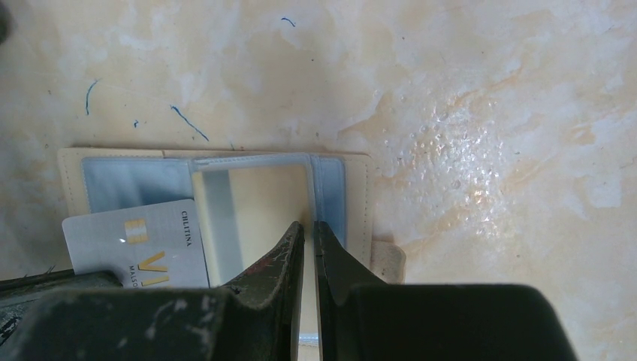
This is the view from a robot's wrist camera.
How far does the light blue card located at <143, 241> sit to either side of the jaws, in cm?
7.6 cm left
